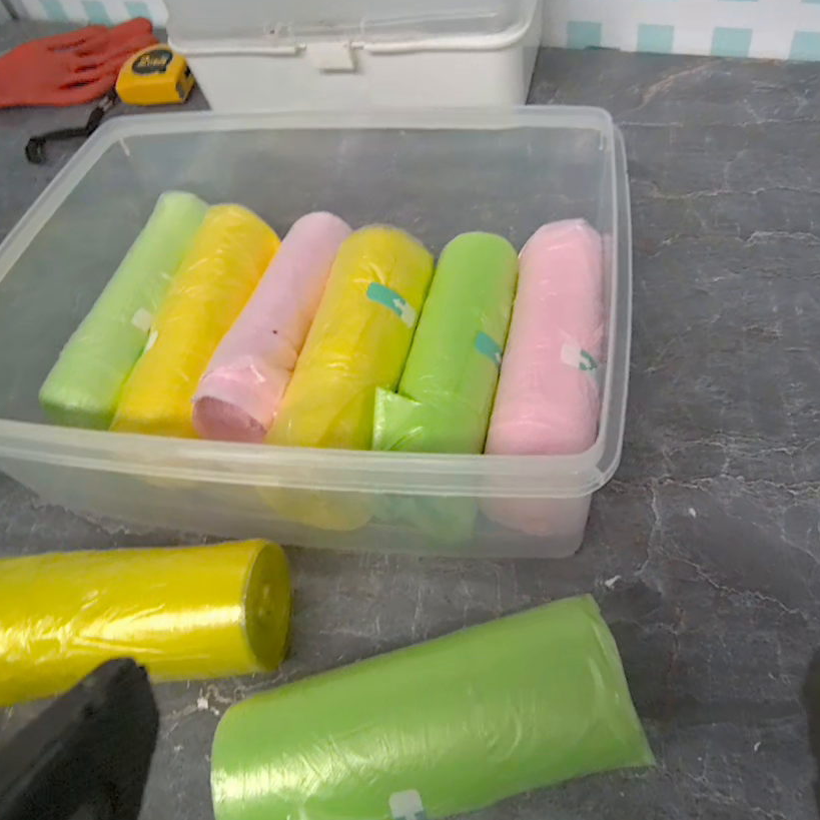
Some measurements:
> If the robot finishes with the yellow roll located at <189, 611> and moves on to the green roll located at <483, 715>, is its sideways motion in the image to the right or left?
Right
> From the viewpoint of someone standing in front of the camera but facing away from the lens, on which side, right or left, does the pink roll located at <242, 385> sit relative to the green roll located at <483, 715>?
Left
